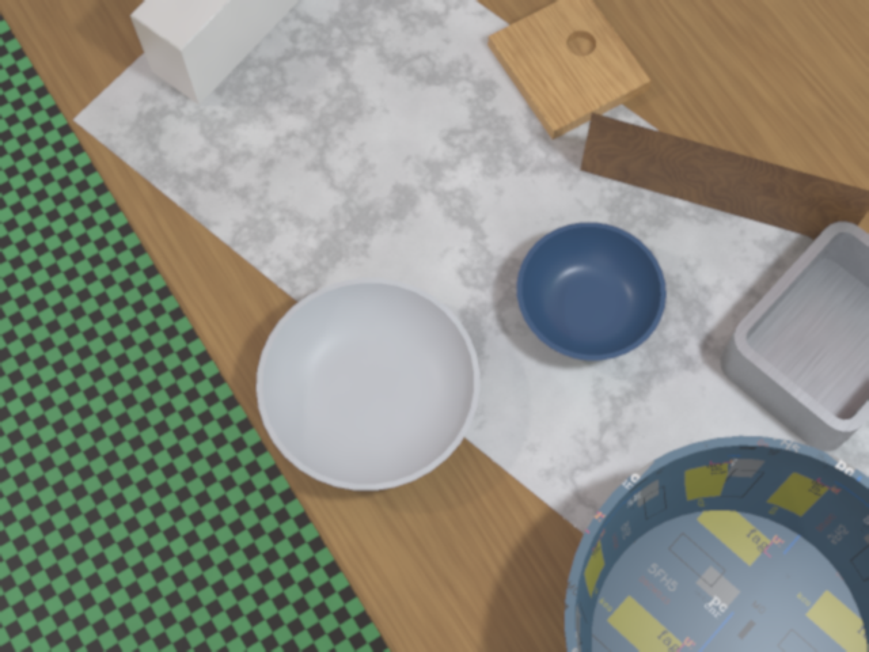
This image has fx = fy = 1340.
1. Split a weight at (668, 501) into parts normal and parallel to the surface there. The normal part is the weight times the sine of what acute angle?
14 deg
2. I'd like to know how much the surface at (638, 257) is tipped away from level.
65 deg
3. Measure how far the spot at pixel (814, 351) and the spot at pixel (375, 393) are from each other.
0.240 m
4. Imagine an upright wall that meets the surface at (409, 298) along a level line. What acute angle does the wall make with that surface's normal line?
59 deg
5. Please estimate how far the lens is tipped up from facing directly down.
21 deg
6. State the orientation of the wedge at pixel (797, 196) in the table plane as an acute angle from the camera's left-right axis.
18 deg
